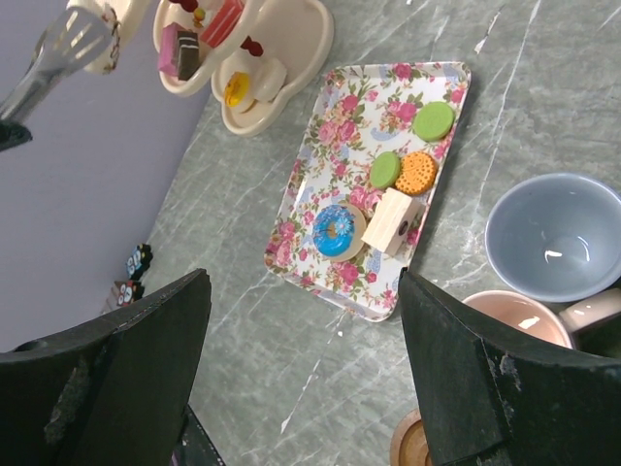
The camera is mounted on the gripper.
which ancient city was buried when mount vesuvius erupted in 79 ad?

pompeii

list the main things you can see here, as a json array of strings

["floral tray", "toy donut with blue icing", "green discs", "round orange-brown biscuit", "pale wooden block", "blue-grey bowl", "pink pan or bowl with a handle", "tiered stand with toy sweets", "whisk", "round wooden item", "gripper fingers"]

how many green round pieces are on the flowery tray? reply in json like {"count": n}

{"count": 2}

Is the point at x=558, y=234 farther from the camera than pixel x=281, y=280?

nope

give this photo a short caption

toy treats on a floral tray

